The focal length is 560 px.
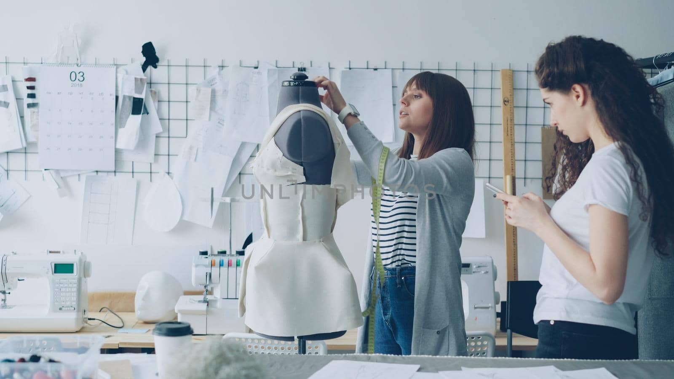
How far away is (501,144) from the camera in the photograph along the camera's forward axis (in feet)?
9.53

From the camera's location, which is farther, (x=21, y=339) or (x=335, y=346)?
(x=335, y=346)

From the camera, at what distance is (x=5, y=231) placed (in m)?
2.78

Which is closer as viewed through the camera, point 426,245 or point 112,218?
point 426,245

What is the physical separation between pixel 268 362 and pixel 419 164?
675 mm

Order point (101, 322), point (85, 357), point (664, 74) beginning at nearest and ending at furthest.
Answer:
point (85, 357) → point (664, 74) → point (101, 322)

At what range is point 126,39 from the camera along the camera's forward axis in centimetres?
279

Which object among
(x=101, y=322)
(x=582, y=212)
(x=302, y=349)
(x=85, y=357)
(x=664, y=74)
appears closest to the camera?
(x=85, y=357)

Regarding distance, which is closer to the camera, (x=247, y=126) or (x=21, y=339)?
(x=21, y=339)

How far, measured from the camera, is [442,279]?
5.39 ft

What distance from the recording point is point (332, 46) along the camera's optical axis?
2.85m

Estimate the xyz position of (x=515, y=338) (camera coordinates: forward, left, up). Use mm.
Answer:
(2475, -790, -660)

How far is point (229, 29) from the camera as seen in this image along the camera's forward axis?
282cm

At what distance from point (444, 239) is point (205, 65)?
5.60ft

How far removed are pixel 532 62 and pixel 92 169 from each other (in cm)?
230

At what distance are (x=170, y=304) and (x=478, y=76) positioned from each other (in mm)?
1887

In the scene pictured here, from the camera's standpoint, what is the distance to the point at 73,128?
2.77 m

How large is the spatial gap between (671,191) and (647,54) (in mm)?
1998

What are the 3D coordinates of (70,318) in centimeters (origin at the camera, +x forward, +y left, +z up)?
(242, 115, -56)

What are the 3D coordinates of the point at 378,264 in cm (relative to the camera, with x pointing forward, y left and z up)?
(167, -12, -22)

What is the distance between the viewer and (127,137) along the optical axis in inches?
110

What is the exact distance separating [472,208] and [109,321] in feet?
6.05

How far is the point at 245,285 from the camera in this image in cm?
157
